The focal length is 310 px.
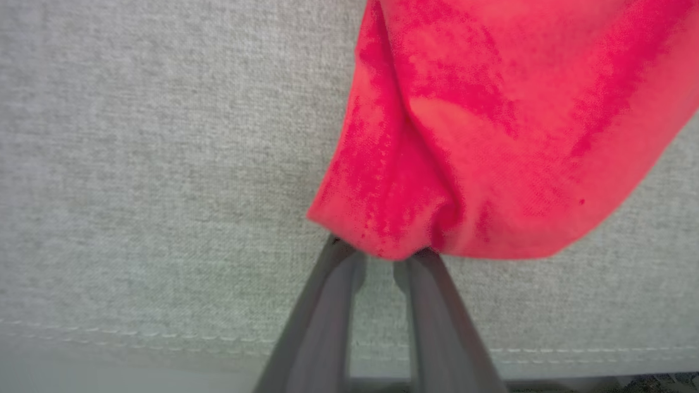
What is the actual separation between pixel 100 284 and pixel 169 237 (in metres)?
0.03

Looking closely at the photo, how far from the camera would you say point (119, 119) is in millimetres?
92

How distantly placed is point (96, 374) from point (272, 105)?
0.11m

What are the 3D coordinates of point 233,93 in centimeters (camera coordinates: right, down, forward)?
(-3.4, -3.1, 9.1)

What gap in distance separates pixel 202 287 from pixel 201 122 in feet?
0.17

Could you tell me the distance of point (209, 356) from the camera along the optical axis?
105mm

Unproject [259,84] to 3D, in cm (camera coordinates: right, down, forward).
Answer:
(-2.7, -3.4, 9.1)

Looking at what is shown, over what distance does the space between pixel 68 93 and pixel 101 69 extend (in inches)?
0.48

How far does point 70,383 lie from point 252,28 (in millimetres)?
134

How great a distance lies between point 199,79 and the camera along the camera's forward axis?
0.299 ft

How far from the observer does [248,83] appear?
91 mm

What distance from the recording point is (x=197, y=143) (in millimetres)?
92

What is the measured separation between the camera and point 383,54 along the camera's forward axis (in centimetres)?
8.7

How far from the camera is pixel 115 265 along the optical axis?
3.87 inches

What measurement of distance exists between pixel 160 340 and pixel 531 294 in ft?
0.40

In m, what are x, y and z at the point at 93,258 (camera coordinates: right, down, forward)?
(-0.078, 0.019, 0.098)

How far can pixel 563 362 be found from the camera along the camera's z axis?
0.10 m

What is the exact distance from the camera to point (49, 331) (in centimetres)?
10.3
